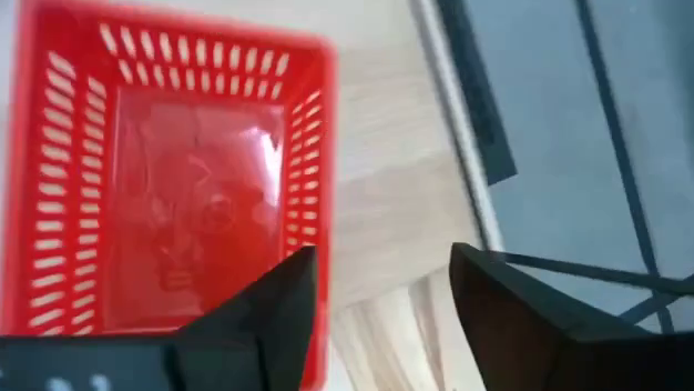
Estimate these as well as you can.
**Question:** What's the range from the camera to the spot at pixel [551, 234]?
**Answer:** 959mm

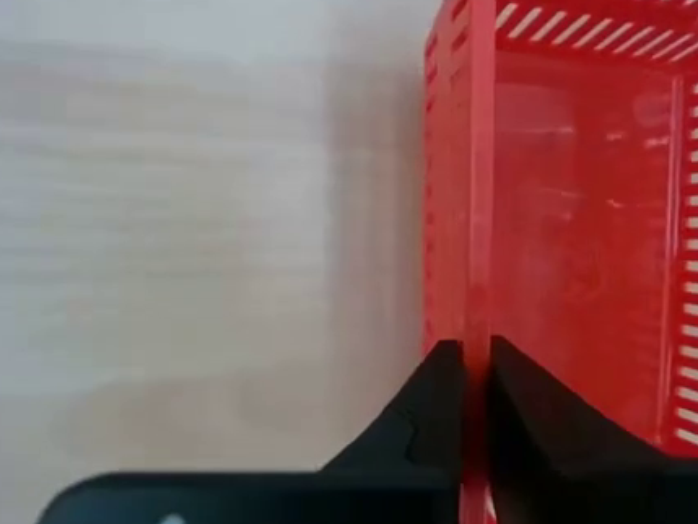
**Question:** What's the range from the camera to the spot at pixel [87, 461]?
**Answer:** 142mm

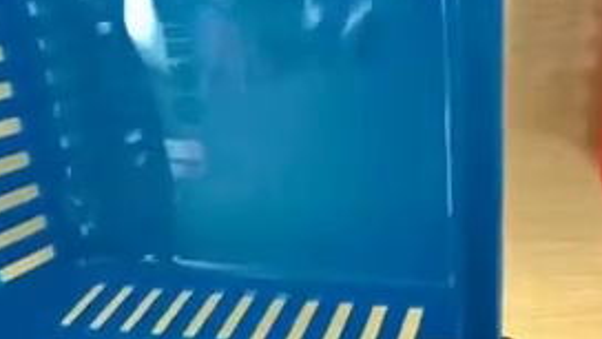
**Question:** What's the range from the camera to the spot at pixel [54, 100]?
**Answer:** 187mm

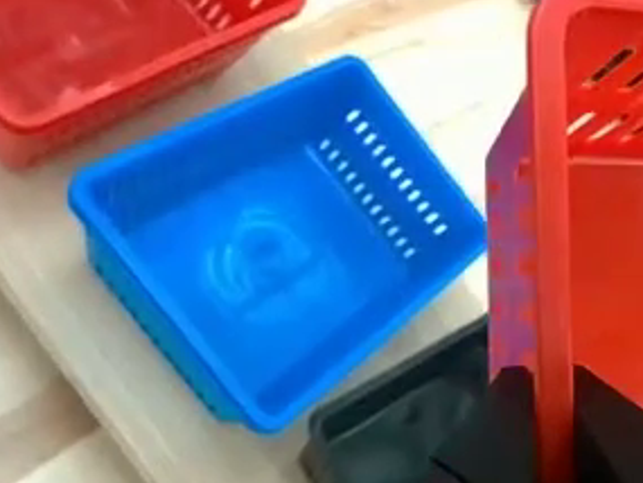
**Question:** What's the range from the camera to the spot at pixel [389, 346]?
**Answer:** 381mm

